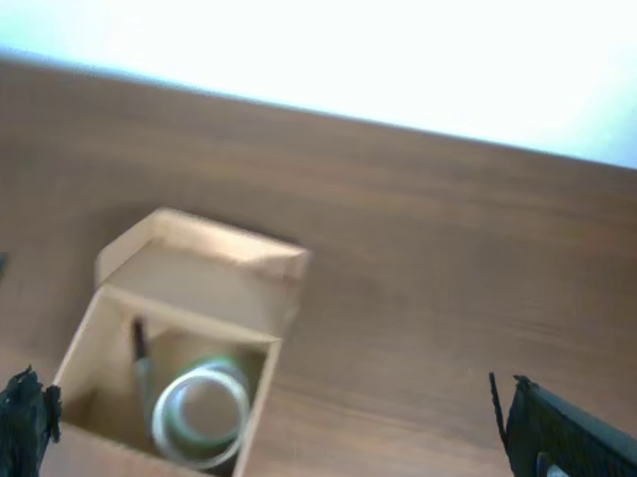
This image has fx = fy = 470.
lens-to-point at column 158, row 52 distance:
650 mm
the point at column 151, row 144 observed depth:
656 mm
the point at column 47, row 463 ↔ the point at column 607, row 115 distance:
791 mm
the point at column 47, row 463 depth estimate:
478 mm
estimated depth of the point at column 407, row 244:
634 mm
range to the point at column 227, row 119:
686 mm
the point at column 607, row 115 range from camera:
639 mm
